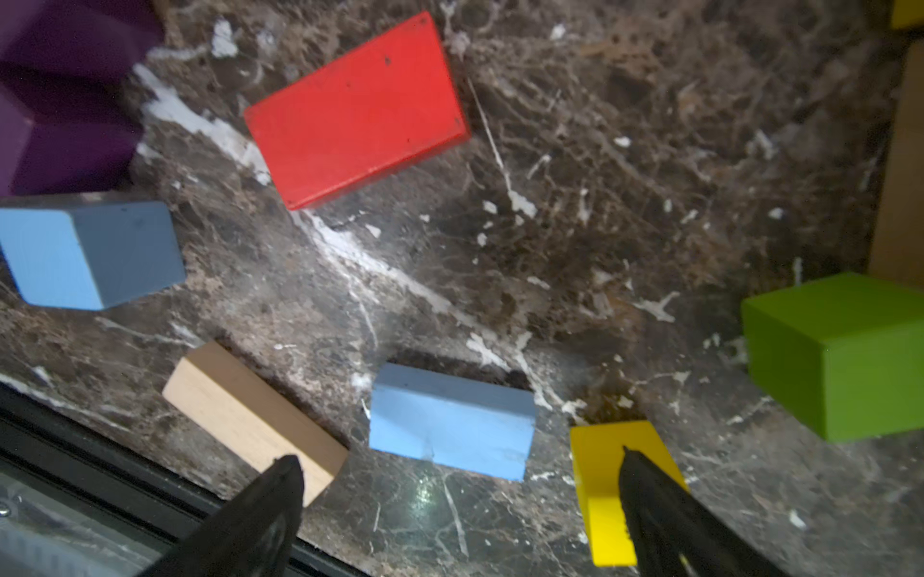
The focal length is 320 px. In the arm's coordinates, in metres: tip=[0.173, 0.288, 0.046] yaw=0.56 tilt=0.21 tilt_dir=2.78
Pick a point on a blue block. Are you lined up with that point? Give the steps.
Blue block: at (454, 421)
Going straight down, the gripper lands at: (470, 417)
Error right in the picture ≈ -0.006 m
Error up in the picture ≈ -0.002 m
Picture right, in the arm's axes = (cos(yaw), sin(yaw)) = (cos(0.56), sin(0.56)) = (0.847, 0.531)
Picture up, in the arm's axes = (-sin(yaw), cos(yaw)) = (-0.531, 0.847)
Move = error right * picture right + error up * picture up = -0.006 * (0.847, 0.531) + (-0.002) * (-0.531, 0.847) = (-0.004, -0.005) m
Target = tip + move = (0.173, 0.288) + (-0.004, -0.005) = (0.169, 0.283) m
Length of the move = sqrt((-0.004)^2 + (-0.005)^2) = 0.006 m
Lined up (within 0.02 m)? 0.006 < 0.02, so yes
